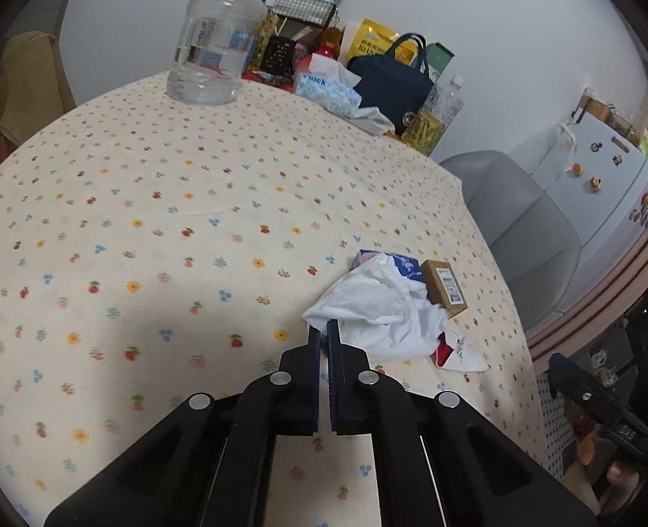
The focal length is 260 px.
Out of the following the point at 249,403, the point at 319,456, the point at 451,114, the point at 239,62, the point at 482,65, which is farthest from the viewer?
the point at 482,65

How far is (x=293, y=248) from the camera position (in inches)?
7.31

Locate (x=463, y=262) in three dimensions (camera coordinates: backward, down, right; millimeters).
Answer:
(-291, -1, 173)

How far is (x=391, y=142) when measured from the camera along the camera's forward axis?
1.602 ft

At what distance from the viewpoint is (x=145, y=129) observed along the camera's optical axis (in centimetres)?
20.7

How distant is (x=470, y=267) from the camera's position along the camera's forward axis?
0.293 metres

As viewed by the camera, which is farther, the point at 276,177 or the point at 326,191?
the point at 326,191

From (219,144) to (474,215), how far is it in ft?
2.059

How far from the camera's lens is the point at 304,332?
0.147 meters

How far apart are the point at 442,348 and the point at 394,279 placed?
0.250ft

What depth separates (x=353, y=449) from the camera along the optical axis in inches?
4.36

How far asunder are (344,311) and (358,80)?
1.753 ft

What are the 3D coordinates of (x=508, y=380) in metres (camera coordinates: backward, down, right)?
(-0.192, 0.118, 0.185)

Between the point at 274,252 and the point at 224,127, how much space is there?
0.200 metres

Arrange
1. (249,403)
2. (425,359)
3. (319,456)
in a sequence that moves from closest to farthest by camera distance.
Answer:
(249,403), (319,456), (425,359)

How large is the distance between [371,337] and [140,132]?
0.955ft

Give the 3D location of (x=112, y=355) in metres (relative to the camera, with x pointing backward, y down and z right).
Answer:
(-0.089, 0.045, -0.102)

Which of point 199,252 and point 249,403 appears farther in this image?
point 199,252

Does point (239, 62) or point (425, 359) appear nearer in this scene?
point (425, 359)

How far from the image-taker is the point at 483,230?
59.3 centimetres

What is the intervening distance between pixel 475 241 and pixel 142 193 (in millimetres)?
430

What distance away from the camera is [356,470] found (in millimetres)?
103

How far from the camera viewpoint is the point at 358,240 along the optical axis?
22.3 centimetres
